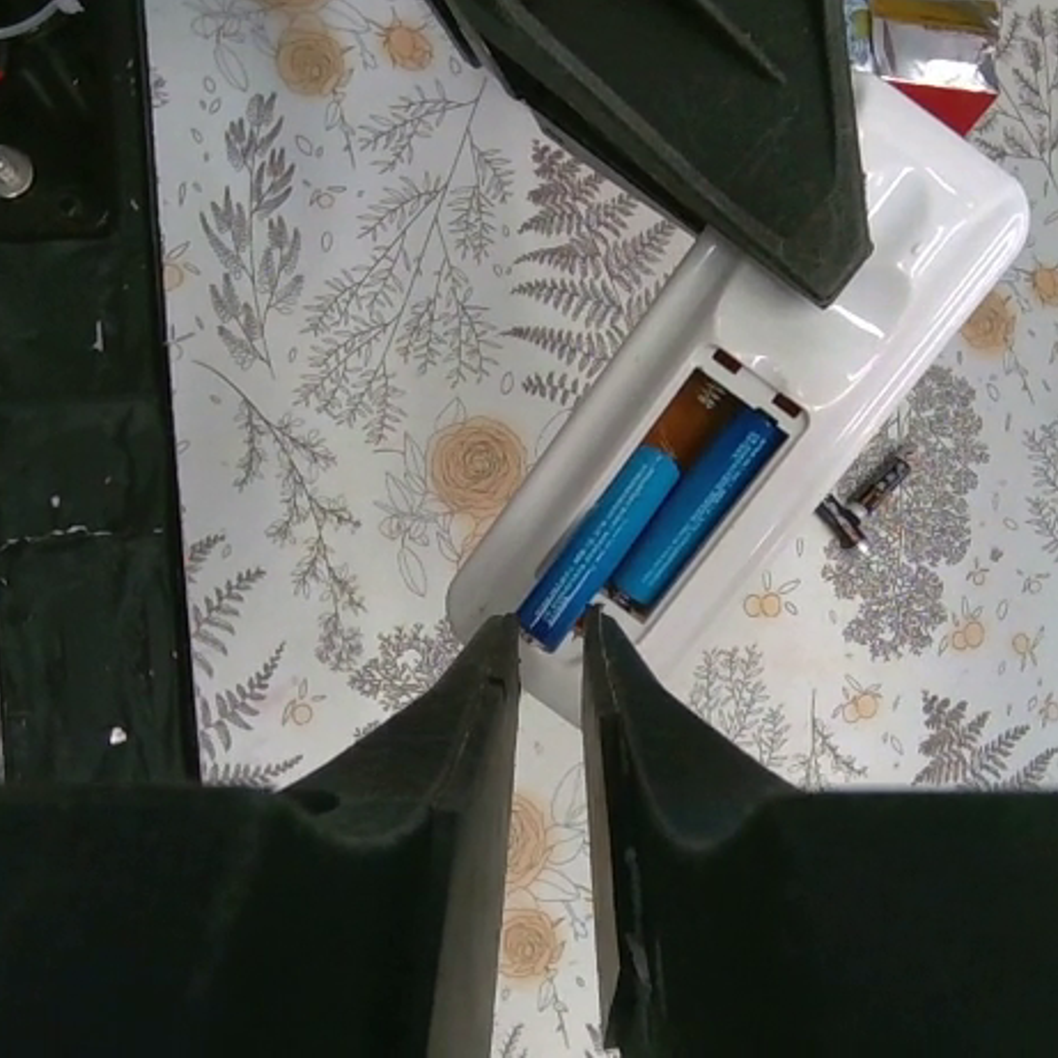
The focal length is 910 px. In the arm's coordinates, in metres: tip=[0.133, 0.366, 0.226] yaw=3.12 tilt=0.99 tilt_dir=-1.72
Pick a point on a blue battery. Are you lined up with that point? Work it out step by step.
Blue battery: at (744, 448)
Where the gripper would land, going straight down: (534, 630)
Offset right in the picture ≈ 0.037 m
Offset up in the picture ≈ 0.033 m
Picture right, in the arm's axes = (cos(yaw), sin(yaw)) = (cos(3.12), sin(3.12)) = (-1.000, 0.022)
Picture up, in the arm's axes = (-sin(yaw), cos(yaw)) = (-0.022, -1.000)
Move = offset right × picture right + offset up × picture up = 0.037 × (-1.000, 0.022) + 0.033 × (-0.022, -1.000) = (-0.038, -0.032) m
Goal = tip + move = (0.133, 0.366) + (-0.038, -0.032) = (0.095, 0.334) m
Length of the move = √((-0.038)² + (-0.032)²) = 0.050 m
Lined up (within 0.02 m)? 0.050 ≥ 0.02, so no
